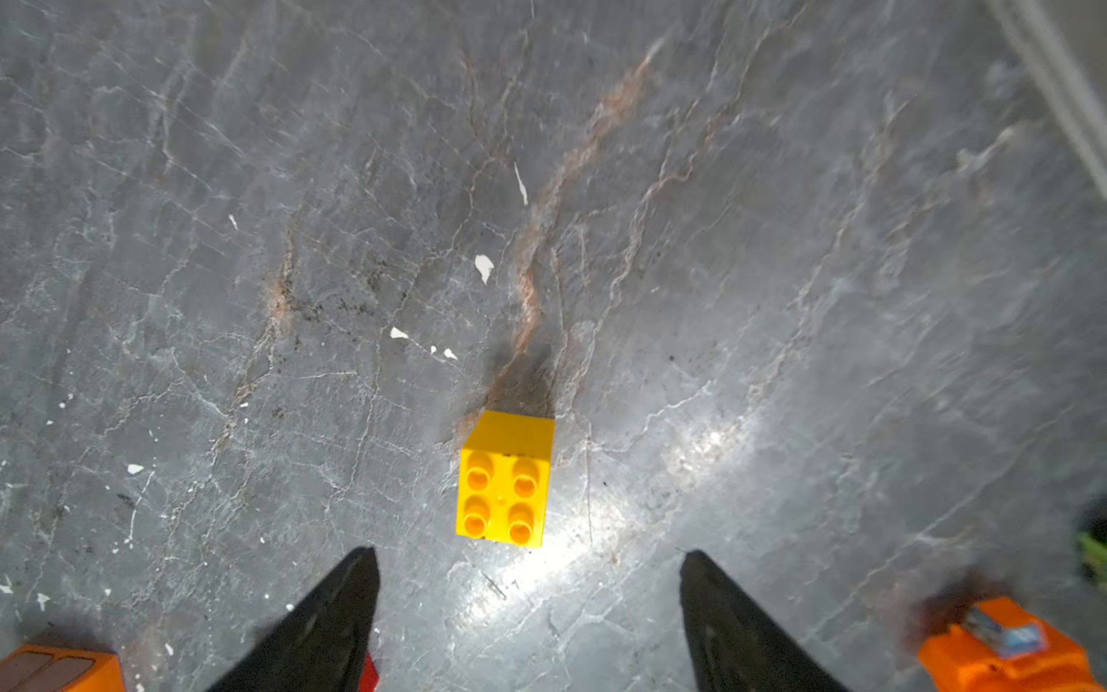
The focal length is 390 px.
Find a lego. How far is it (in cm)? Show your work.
Pixel: (509, 445)
Opposite edges: (460, 474), (548, 483)
Size in the image = √((548 − 460)² + (483 − 474)²) = 88 px
Real size ≈ 3.1 cm
Distance from the camera = focal length × real size / size in the image = 390 × 3.1 / 88 = 13.7 cm
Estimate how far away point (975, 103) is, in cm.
13.5
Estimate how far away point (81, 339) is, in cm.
19.0
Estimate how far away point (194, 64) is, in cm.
16.2
